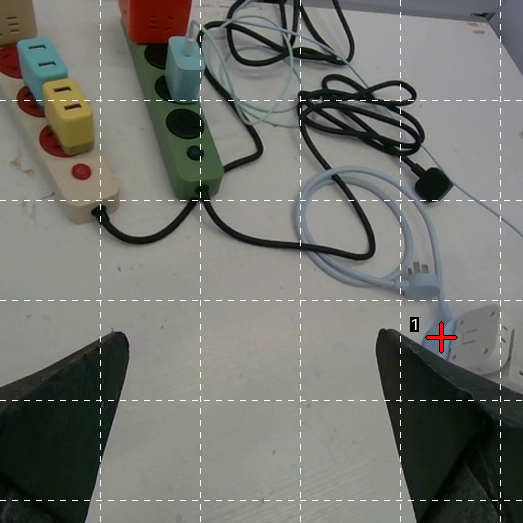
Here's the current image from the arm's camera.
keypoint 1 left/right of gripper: right
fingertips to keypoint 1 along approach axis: 15 centimetres
